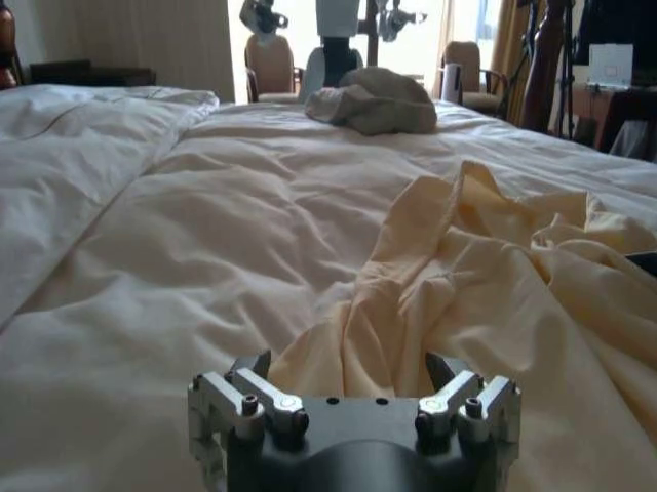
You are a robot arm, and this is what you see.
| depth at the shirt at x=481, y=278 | 34 centimetres |
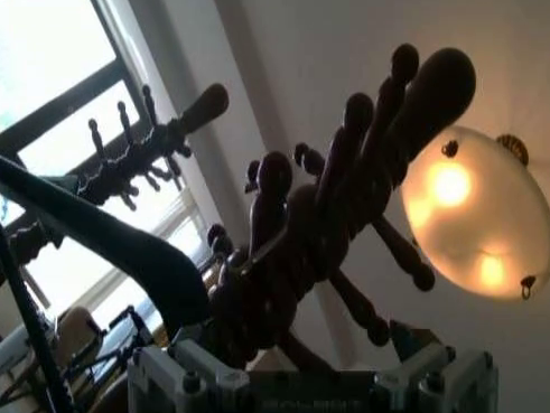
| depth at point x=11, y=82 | 362 centimetres |
